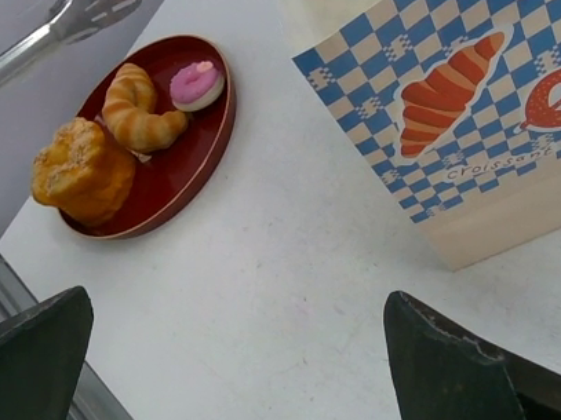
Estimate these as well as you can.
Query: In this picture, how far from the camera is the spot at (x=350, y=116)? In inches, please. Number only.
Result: 10.5
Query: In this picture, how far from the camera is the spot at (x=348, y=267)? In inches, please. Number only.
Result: 19.3
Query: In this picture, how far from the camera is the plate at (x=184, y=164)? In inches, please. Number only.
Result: 26.0
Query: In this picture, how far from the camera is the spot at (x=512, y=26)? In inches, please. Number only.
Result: 10.0
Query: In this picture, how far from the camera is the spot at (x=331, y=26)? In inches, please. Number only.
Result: 9.0
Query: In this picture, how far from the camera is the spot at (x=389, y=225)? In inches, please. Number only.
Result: 19.2
